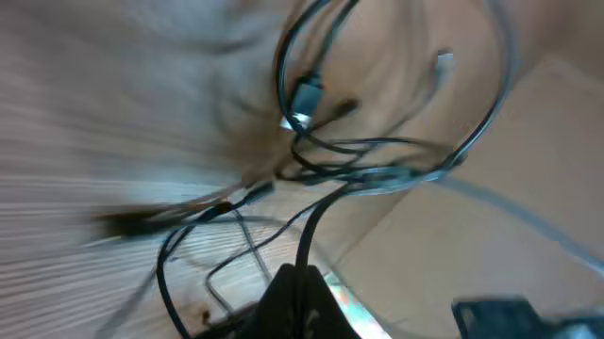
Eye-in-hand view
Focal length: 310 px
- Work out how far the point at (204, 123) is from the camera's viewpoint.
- Approx. 13.1 cm.
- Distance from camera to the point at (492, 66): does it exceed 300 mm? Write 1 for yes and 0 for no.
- 1
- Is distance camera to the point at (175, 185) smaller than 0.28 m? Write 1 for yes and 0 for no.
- 1
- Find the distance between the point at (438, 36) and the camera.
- Approx. 22.6 cm.
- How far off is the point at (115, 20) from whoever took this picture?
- Approx. 8.1 cm.
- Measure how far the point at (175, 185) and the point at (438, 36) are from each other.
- Approx. 21.0 cm.
